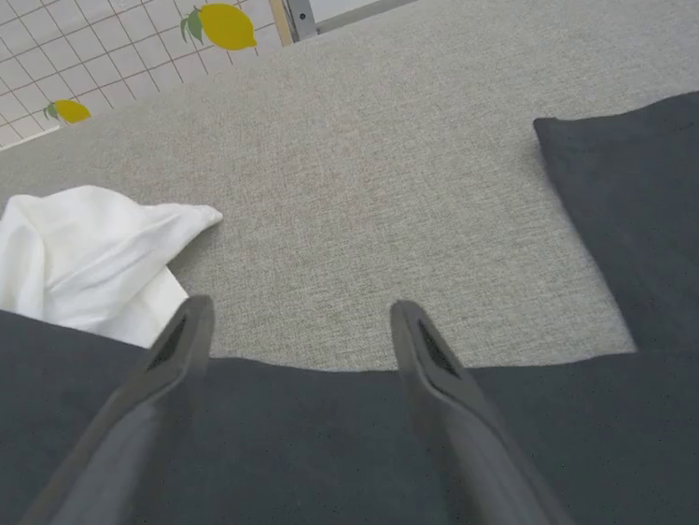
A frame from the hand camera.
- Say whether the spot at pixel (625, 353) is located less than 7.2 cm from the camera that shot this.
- No
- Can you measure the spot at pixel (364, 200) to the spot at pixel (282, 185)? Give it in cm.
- Approx. 4.4 cm
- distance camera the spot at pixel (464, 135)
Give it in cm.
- Approx. 23.3 cm
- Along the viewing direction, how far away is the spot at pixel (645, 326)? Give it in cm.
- Approx. 16.6 cm
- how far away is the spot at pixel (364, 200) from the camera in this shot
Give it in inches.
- Approx. 8.5 in
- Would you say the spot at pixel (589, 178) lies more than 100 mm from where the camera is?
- Yes
